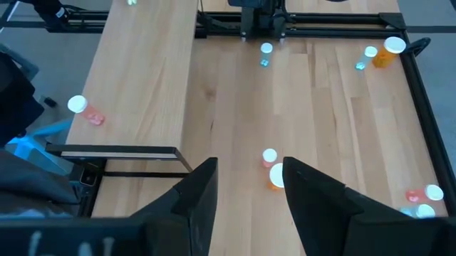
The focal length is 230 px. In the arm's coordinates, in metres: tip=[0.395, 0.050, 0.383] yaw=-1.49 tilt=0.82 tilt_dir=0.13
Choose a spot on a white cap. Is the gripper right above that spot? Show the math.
White cap: pixel (78, 102)
Where the gripper would land: (243, 223)
Gap right in the image ≈ -0.247 m
Gap up in the image ≈ 0.156 m
Image right, in the arm's axes = (cos(yaw), sin(yaw)) = (cos(-1.49), sin(-1.49)) = (0.081, -0.997)
Image up, in the arm's axes = (-sin(yaw), cos(yaw)) = (0.997, 0.081)
Move = gap right × image right + gap up × image up = -0.247 × (0.081, -0.997) + 0.156 × (0.997, 0.081) = (0.136, 0.259) m
New position = tip + move = (0.395, 0.050) + (0.136, 0.259) = (0.531, 0.309) m
Distance to move = √(0.136² + 0.259²) = 0.293 m
Lined up (within 0.02 m)? 0.293 ≥ 0.02, so no
